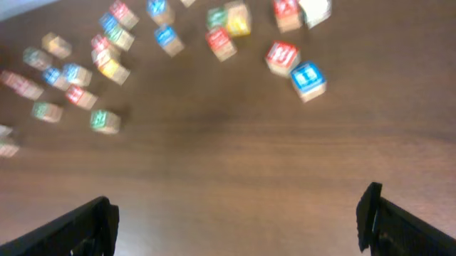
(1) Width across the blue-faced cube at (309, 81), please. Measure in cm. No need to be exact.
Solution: The blue-faced cube at (309, 81): about 4 cm.
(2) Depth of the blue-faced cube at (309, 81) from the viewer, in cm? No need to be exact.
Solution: Roughly 29 cm.
